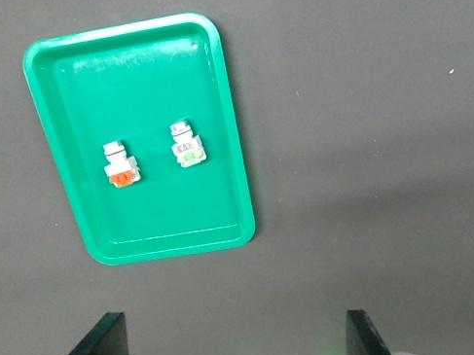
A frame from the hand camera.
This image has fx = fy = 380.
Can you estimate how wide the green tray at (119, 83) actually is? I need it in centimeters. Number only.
26.3
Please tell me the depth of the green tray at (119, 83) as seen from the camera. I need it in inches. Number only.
20.6
